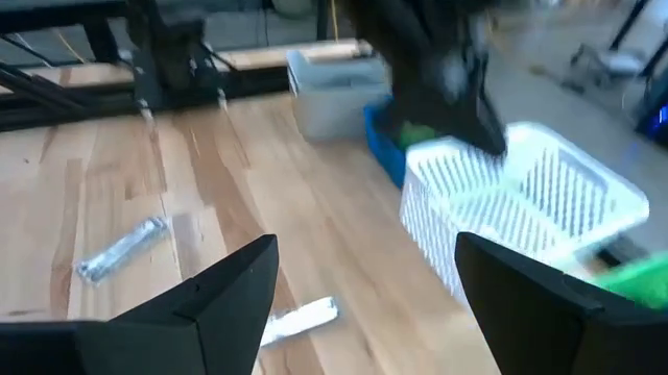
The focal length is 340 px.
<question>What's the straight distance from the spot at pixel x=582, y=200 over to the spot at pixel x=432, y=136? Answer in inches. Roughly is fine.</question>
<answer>I'd say 7 inches.</answer>
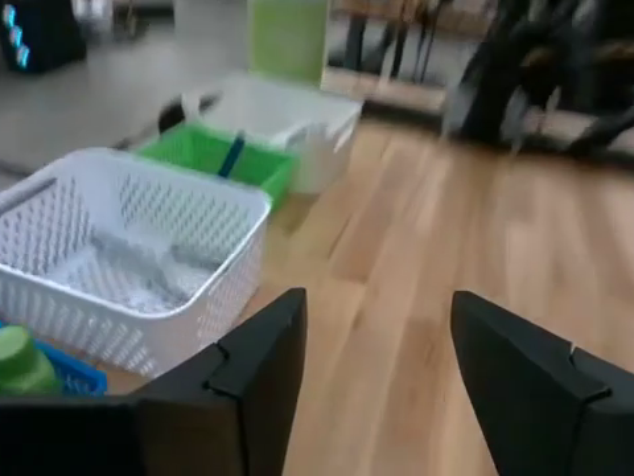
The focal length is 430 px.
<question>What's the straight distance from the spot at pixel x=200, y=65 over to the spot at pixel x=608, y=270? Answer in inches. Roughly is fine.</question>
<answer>I'd say 138 inches.</answer>
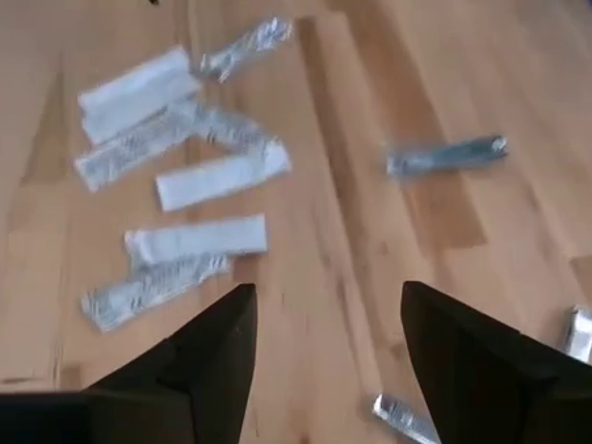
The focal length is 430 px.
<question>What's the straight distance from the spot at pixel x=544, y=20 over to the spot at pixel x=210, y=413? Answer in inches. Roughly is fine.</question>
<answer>I'd say 16 inches.</answer>
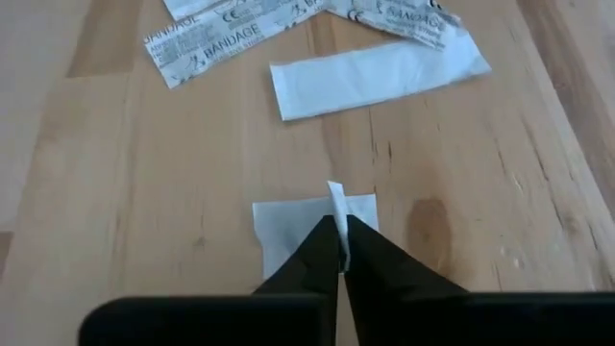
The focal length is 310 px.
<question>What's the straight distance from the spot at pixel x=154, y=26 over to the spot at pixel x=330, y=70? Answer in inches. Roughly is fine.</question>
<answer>I'd say 4 inches.</answer>
